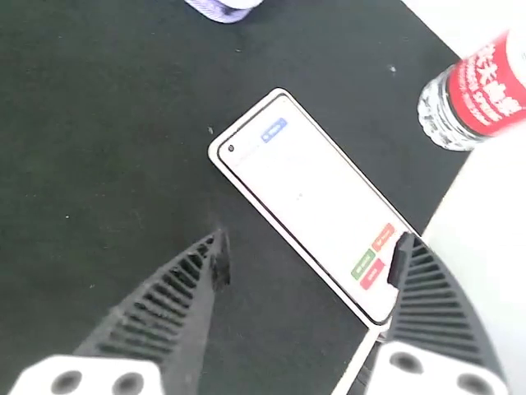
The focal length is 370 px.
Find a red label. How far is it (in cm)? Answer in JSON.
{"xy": [477, 91], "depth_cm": 24.6}
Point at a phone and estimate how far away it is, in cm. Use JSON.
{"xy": [304, 198], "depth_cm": 24.3}
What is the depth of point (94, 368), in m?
0.073
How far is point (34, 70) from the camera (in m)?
0.213
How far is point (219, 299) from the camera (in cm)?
21.8
